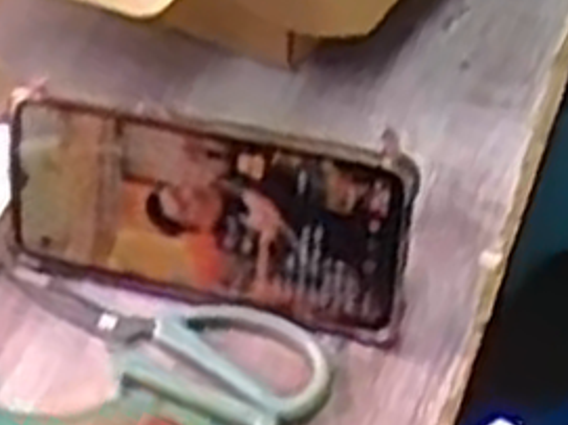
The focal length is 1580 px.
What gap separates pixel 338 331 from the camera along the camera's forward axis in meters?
0.65

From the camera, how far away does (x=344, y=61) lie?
0.76 metres

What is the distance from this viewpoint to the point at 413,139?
73.8 centimetres

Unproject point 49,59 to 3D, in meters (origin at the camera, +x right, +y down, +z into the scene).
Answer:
(-0.109, -0.072, 0.753)

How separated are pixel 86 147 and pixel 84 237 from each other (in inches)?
1.66

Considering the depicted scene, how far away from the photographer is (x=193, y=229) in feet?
2.12

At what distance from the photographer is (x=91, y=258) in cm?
67.1

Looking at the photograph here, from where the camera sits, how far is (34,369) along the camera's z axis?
2.151 ft

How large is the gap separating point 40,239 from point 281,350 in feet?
0.37

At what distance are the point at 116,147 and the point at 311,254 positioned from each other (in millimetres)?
89

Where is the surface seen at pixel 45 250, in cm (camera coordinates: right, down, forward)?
(-9.9, 1.5, 67.5)

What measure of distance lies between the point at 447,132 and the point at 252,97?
96 millimetres

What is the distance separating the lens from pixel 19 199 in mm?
669

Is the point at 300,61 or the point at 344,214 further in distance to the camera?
the point at 300,61

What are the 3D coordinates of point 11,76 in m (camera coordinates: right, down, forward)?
(-0.127, -0.064, 0.761)

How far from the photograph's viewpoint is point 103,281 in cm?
67.0

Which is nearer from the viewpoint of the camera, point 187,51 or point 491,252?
point 491,252

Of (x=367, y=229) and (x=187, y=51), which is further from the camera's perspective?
(x=187, y=51)

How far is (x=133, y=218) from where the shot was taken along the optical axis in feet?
2.15

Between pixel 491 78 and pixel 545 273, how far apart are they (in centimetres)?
89.5

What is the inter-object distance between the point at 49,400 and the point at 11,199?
0.08 metres
